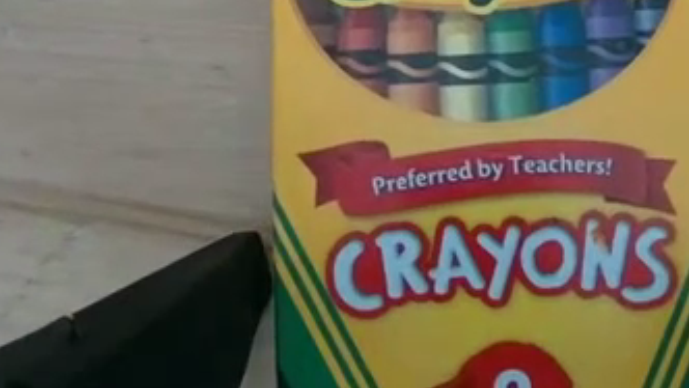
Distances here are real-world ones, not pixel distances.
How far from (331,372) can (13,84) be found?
0.247 feet

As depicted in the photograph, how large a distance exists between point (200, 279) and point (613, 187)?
6.0cm

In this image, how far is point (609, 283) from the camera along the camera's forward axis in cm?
9.6

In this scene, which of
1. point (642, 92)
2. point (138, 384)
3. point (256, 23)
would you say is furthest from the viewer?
point (256, 23)

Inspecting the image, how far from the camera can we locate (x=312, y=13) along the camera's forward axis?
10.7 centimetres

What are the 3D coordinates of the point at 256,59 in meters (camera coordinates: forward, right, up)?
(0.118, -0.015, 0.023)

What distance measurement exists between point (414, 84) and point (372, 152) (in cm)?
1.2

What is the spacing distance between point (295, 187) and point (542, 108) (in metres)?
0.040

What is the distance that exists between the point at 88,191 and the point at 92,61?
0.023 metres

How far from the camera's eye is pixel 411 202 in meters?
0.101

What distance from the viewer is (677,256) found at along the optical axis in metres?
0.095

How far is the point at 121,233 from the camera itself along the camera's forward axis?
120 mm

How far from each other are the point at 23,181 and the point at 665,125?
107mm

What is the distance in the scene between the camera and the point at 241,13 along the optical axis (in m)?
0.119

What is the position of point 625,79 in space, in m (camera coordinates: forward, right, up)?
(0.098, 0.043, 0.017)

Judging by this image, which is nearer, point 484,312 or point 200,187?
point 484,312

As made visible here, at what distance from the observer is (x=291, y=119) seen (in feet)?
0.347

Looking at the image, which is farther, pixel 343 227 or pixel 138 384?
pixel 343 227

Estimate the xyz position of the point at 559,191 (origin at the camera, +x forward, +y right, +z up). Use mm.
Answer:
(98, 32, 0)

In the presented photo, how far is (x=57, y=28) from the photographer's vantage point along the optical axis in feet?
0.406

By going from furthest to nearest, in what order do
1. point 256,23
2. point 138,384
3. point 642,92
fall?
point 256,23
point 642,92
point 138,384

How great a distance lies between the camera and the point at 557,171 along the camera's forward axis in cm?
9.8

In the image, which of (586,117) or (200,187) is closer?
(586,117)
